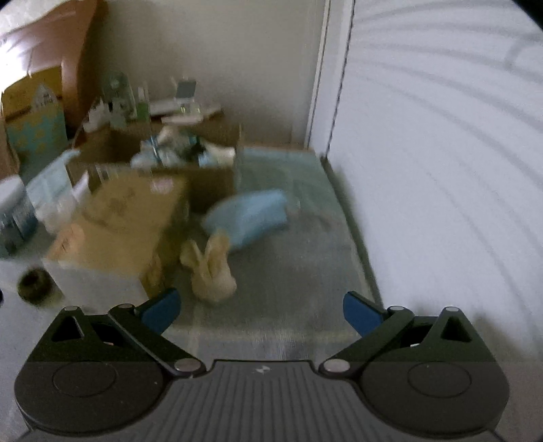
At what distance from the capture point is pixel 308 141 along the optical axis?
90.5 centimetres

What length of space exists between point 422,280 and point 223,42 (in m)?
0.958

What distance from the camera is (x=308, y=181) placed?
0.366 meters

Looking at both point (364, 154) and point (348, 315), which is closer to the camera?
point (348, 315)

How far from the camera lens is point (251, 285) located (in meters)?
0.218

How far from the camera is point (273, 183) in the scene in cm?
35.2

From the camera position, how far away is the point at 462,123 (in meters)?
0.120

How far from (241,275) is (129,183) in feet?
0.473

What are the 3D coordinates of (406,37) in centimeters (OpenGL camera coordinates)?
(14.4, 19.7, -16.6)

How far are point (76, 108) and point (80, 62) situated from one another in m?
0.182

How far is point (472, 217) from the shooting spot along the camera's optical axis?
117mm

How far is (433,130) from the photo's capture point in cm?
15.4

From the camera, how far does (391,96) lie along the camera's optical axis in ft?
0.715

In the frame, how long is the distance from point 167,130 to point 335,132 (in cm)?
29.2

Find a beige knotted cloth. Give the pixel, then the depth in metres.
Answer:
[210, 269], 0.189 metres

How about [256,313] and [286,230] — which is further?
[286,230]

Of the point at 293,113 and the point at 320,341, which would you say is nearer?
the point at 320,341

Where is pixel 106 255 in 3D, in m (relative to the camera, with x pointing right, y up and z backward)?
(-0.111, -0.015, -0.153)
